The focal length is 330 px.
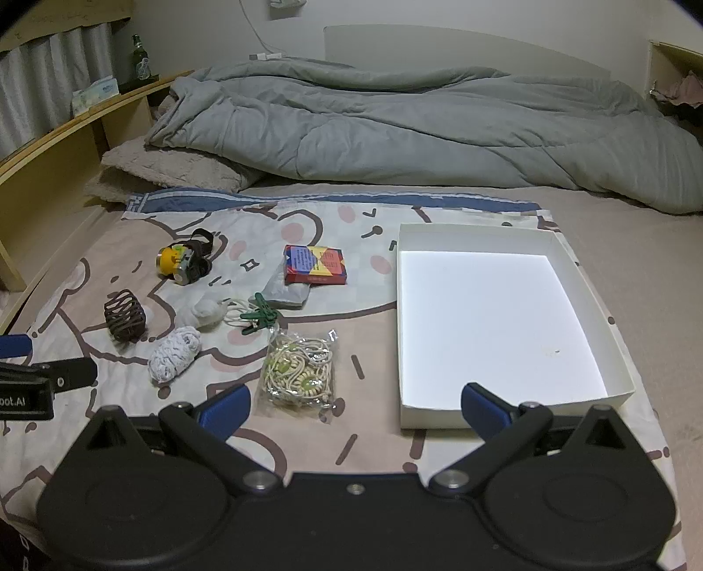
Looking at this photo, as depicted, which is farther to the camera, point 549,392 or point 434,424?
point 549,392

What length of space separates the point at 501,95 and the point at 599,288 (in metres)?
0.718

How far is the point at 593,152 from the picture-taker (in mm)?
635

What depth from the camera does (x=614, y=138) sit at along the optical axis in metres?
0.643

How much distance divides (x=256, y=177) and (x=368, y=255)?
1.544ft

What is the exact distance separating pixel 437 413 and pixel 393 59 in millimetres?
1195

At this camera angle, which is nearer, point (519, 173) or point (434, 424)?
point (434, 424)

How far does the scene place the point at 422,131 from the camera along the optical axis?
70.0 cm

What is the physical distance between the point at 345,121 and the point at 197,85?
1.379ft

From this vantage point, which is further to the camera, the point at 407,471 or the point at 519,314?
the point at 519,314

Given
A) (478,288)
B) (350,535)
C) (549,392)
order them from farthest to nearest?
(478,288), (549,392), (350,535)

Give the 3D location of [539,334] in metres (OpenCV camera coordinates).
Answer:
(0.240, 0.040, 0.386)

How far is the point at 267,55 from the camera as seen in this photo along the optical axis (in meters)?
0.842

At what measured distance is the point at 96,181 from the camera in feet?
2.203

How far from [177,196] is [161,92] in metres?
0.680

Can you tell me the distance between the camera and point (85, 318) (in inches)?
16.53

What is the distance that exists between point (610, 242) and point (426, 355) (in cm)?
53.7

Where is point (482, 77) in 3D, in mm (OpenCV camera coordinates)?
(420, -769, 855)

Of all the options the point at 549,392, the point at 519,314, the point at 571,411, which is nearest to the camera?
the point at 571,411

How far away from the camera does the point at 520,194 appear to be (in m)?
0.682

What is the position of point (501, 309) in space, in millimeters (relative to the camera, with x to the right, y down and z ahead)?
(197, 8, 423)

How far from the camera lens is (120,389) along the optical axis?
1.113 feet

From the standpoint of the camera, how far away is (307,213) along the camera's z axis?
582 mm
